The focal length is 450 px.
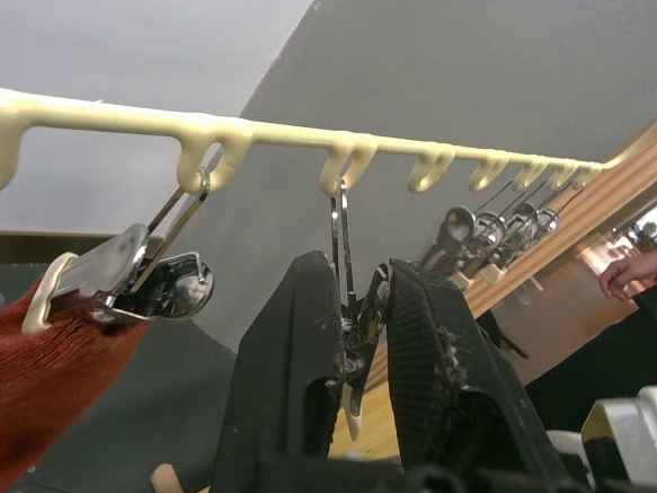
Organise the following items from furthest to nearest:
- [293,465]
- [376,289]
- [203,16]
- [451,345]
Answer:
[203,16]
[376,289]
[451,345]
[293,465]

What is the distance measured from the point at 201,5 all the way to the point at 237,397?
26.06 inches

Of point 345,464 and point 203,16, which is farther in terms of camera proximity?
point 203,16

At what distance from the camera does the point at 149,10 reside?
560 mm

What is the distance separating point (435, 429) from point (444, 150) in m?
0.10

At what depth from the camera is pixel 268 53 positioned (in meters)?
0.77

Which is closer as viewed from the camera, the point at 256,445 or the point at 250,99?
the point at 256,445

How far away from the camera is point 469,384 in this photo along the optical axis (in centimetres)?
6.4

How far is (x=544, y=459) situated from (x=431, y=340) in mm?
23

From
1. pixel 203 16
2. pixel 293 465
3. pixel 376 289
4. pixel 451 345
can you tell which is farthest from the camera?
pixel 203 16

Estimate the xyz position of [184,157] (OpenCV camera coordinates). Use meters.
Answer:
(-0.032, -0.020, 0.098)

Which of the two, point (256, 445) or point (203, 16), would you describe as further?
point (203, 16)

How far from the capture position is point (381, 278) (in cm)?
10.2

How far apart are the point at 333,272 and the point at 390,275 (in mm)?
16

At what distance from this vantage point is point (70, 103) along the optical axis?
0.285ft

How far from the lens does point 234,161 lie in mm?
106

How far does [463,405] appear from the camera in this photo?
2.53 inches

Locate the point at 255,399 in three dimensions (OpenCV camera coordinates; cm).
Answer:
(-1.0, 2.2, 6.3)

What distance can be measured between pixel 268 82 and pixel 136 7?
254 millimetres

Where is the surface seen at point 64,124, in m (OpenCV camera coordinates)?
(-0.054, -0.025, 0.089)

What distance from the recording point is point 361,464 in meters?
0.05

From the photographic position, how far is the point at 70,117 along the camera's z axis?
8.8 centimetres
